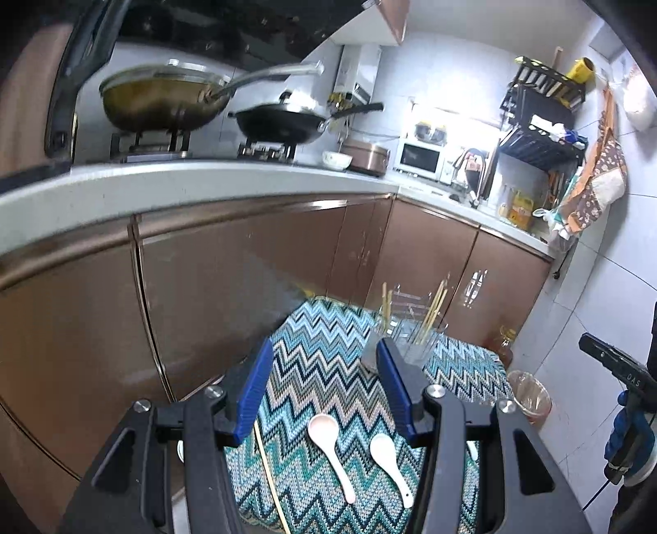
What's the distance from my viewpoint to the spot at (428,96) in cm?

135.7

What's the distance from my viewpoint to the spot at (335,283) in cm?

85.7

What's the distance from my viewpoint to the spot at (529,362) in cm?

89.2

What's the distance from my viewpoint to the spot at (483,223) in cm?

101.1

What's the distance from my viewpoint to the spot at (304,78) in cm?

104.5

